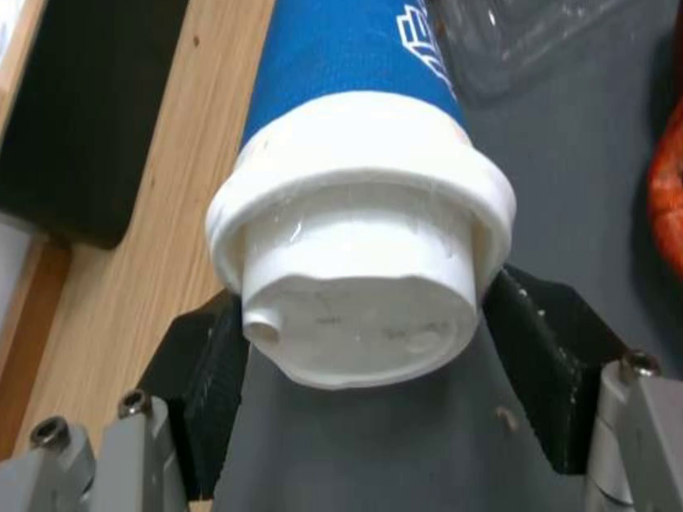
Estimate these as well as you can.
> How much more distant than the spot at (535,392) is the spot at (66,296)?
about 19.1 cm
> How much more distant than the spot at (530,104) is the spot at (249,52)?
about 10.0 cm
> How much more distant than the spot at (338,480) is the spot at (215,114)?
about 9.6 cm
